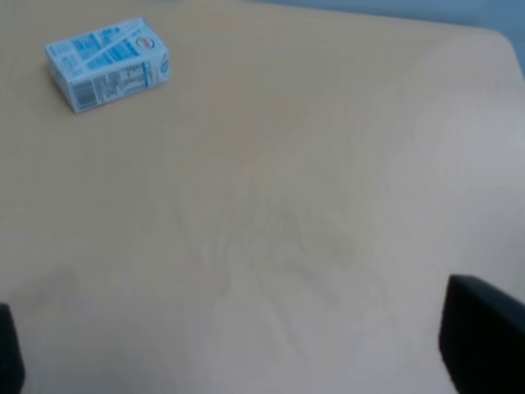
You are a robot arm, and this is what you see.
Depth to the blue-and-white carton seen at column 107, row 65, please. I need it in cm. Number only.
47.9
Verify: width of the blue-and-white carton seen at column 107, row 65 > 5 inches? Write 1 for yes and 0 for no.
0
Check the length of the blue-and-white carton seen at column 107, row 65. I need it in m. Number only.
0.111
